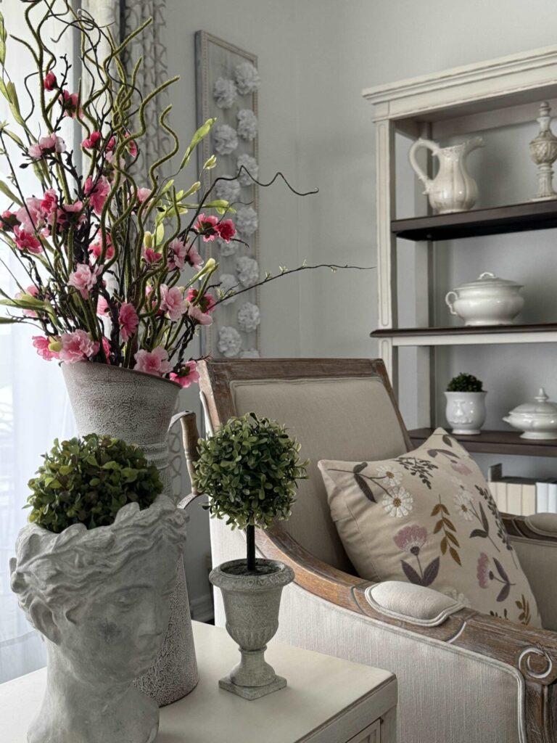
Compare the depth of the chair backrest cushion and the white ceramic pitcher. Which is farther?
a: the chair backrest cushion
b: the white ceramic pitcher
b
Which is nearer to the camera, would you say: the floral embroidered pillow near (430, 527) or the white ceramic pot near (487, 301)?
a: the white ceramic pot
b: the floral embroidered pillow
b
Which of the spot at pixel (325, 508) and the spot at pixel (132, 562) is the camera farther from?
a: the spot at pixel (132, 562)
b: the spot at pixel (325, 508)
b
Is it the spot at pixel (85, 609) or the spot at pixel (120, 349) that's farther from the camera?
a: the spot at pixel (120, 349)
b: the spot at pixel (85, 609)
a
